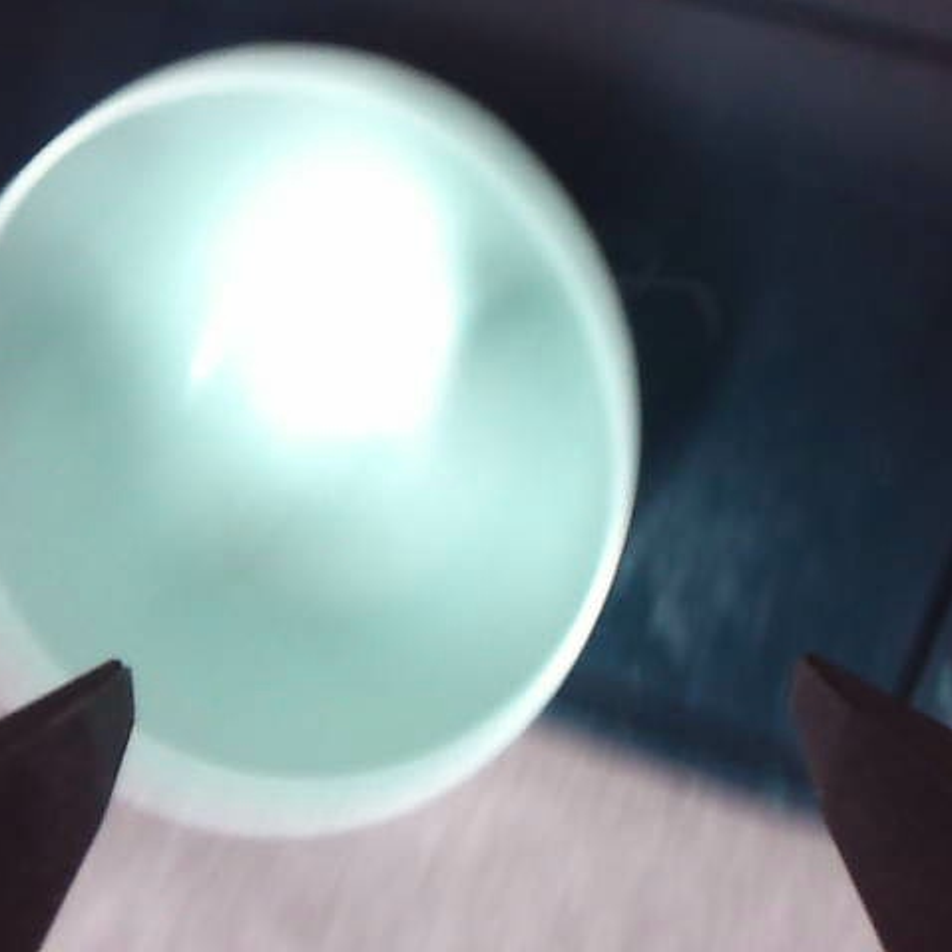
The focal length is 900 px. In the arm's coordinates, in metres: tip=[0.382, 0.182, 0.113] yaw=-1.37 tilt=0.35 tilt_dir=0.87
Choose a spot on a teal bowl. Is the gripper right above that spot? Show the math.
Teal bowl: pixel (275, 403)
Spot straight below the gripper: (508, 623)
Gap right in the picture ~ -0.057 m
Gap up in the picture ~ 0.036 m
Picture right, in the arm's axes = (cos(yaw), sin(yaw)) = (cos(-1.37), sin(-1.37)) = (0.199, -0.980)
Picture up, in the arm's axes = (-sin(yaw), cos(yaw)) = (0.980, 0.199)
Move = gap right * picture right + gap up * picture up = -0.057 * (0.199, -0.980) + 0.036 * (0.980, 0.199) = (0.024, 0.063) m
Goal = tip + move = (0.382, 0.182) + (0.024, 0.063) = (0.406, 0.245) m
Length of the move = sqrt(0.024**2 + 0.063**2) = 0.067 m
Lined up (within 0.02 m)? 0.067 >= 0.02, so no
